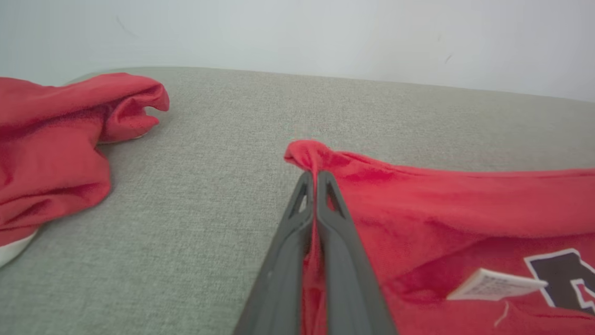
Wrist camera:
Report the depth value at the spot at pixel (x=80, y=108). Round it. Use a full sentence.
Relative to the camera, the spot at pixel (x=80, y=108) sits at a depth of 18 cm.
depth of the spot at pixel (x=52, y=326)
Round it. Use a full sentence.
The spot at pixel (x=52, y=326) appears at a camera distance of 12 cm.
Let me know the depth of the spot at pixel (x=266, y=279). Round it. Use a full sentence.
The camera sees the spot at pixel (x=266, y=279) at a depth of 6 cm.
The spot at pixel (x=52, y=326) and the spot at pixel (x=366, y=270): distance? Round it. Use a full sentence.
The estimated distance from the spot at pixel (x=366, y=270) to the spot at pixel (x=52, y=326) is 15 cm.
Pick the nearer of the spot at pixel (x=45, y=259) and the spot at pixel (x=514, y=15). Use a full sentence.
Comparing the spot at pixel (x=45, y=259) and the spot at pixel (x=514, y=15), the smaller distance from the camera belongs to the spot at pixel (x=45, y=259).
Which sits in front relative to the camera, the spot at pixel (x=214, y=164) or the spot at pixel (x=366, y=270)? Use a full sentence.
Of the spot at pixel (x=214, y=164) and the spot at pixel (x=366, y=270), the camera is closer to the spot at pixel (x=366, y=270).
